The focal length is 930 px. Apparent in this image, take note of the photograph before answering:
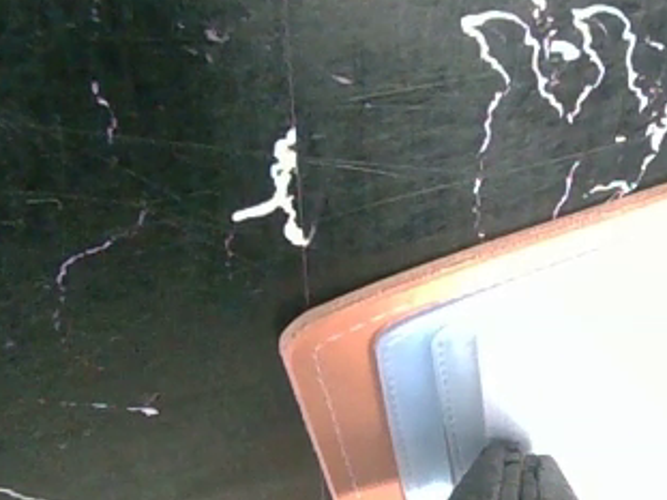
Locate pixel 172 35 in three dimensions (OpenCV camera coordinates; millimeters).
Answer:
(-14, -19, 90)

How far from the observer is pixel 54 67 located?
90mm

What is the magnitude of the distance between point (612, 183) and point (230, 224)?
0.05 m

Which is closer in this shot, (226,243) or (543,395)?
(226,243)

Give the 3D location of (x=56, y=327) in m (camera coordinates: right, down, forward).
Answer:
(-0.029, 0.009, 0.109)

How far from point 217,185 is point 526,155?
0.120 feet

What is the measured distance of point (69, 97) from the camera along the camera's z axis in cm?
9.2

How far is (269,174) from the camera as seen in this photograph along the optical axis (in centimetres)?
10.4

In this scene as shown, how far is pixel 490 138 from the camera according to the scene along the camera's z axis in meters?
0.11

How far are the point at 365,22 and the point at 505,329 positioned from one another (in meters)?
0.05

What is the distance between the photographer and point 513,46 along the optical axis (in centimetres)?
10.1

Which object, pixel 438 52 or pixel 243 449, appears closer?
pixel 438 52

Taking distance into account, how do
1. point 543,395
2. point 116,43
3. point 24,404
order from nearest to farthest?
point 116,43 → point 24,404 → point 543,395

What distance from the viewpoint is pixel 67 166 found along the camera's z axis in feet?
0.32

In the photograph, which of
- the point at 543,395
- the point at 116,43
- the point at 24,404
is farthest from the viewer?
the point at 543,395

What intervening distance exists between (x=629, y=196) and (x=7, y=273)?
0.08m

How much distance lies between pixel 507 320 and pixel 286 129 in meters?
0.04

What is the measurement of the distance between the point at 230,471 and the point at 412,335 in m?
0.04

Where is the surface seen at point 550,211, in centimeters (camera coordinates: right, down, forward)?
(2.8, -0.5, 12.0)

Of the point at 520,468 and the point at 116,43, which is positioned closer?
the point at 116,43

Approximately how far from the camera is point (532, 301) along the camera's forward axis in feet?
0.41

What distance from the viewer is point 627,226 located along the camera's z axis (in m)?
0.12

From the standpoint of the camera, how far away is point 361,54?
9.7 centimetres
